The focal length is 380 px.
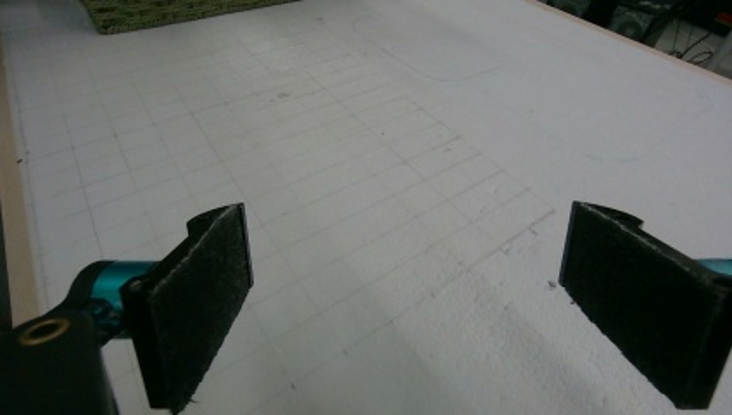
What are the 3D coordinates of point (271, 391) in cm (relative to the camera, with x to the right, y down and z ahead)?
(-3.5, 6.9, 14.1)

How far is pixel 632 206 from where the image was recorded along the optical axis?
21.9 centimetres

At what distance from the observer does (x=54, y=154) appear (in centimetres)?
22.3

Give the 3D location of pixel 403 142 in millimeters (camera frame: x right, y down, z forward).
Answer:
(25, -42, 247)

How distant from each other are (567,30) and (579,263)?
39.4cm

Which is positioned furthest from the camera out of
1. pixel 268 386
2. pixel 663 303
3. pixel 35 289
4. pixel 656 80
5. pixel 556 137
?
pixel 656 80

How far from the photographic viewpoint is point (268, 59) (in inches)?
12.39

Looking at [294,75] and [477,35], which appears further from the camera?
[477,35]

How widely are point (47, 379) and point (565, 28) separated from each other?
1.572 feet

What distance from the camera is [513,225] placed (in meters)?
0.203

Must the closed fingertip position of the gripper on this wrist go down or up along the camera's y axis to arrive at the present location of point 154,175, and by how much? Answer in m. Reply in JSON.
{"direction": "up", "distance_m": 0.025}

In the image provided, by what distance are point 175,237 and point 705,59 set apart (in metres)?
1.853

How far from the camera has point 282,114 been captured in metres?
0.261

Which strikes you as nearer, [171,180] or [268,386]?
[268,386]

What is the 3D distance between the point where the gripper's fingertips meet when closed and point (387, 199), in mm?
100

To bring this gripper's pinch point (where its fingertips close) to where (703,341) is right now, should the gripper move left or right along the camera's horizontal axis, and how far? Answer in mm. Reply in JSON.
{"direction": "right", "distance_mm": 46}

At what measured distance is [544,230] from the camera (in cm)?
20.2

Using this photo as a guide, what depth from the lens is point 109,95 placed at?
26.7 cm

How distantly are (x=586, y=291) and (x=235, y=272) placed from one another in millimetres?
87

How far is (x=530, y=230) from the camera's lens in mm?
202

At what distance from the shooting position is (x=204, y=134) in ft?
0.797

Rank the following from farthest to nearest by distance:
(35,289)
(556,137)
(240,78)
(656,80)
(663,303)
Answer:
(656,80) → (240,78) → (556,137) → (35,289) → (663,303)

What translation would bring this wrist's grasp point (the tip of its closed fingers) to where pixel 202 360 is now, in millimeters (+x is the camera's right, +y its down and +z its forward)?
(-42, 24, -37)

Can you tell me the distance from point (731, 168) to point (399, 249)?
9.34 inches

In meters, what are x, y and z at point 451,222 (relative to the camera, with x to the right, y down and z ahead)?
(0.046, 0.008, 0.203)

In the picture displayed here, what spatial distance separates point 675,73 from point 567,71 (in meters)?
0.103
